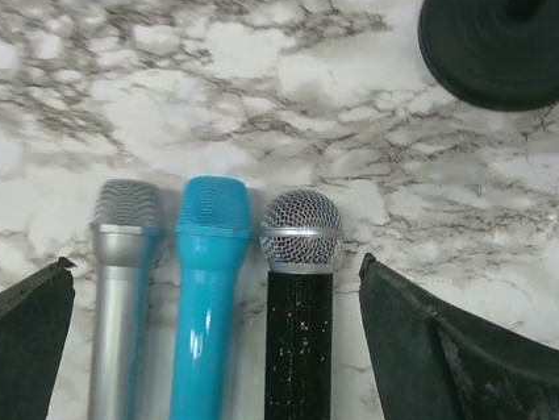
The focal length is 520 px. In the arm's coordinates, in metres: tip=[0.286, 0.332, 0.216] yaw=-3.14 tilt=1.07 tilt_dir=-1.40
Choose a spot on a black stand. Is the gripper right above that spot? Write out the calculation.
Black stand: at (509, 41)
Going straight down, the gripper lands at: (303, 288)
Error right in the image: about 0.123 m
Error up in the image: about 0.141 m
Image right, in the arm's axes = (cos(yaw), sin(yaw)) = (cos(-3.14), sin(-3.14)) = (-1.000, -0.002)
Image up, in the arm's axes = (-sin(yaw), cos(yaw)) = (0.002, -1.000)
Move = error right * image right + error up * image up = 0.123 * (-1.000, -0.002) + 0.141 * (0.002, -1.000) = (-0.123, -0.141) m
Target = tip + move = (0.286, 0.332) + (-0.123, -0.141) = (0.163, 0.191) m
Distance to move = sqrt((-0.123)^2 + (-0.141)^2) = 0.187 m
Lined up (within 0.02 m)? 0.187 >= 0.02, so no
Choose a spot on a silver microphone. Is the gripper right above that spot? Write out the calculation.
Silver microphone: at (129, 208)
Going straight down, the gripper lands at: (303, 288)
Error right in the image: about -0.106 m
Error up in the image: about 0.050 m
Image right, in the arm's axes = (cos(yaw), sin(yaw)) = (cos(-3.14), sin(-3.14)) = (-1.000, -0.002)
Image up, in the arm's axes = (-sin(yaw), cos(yaw)) = (0.002, -1.000)
Move = error right * image right + error up * image up = -0.106 * (-1.000, -0.002) + 0.050 * (0.002, -1.000) = (0.106, -0.050) m
Target = tip + move = (0.286, 0.332) + (0.106, -0.050) = (0.392, 0.282) m
Distance to move = sqrt(0.106^2 + (-0.050)^2) = 0.117 m
Lined up (within 0.02 m)? 0.117 >= 0.02, so no
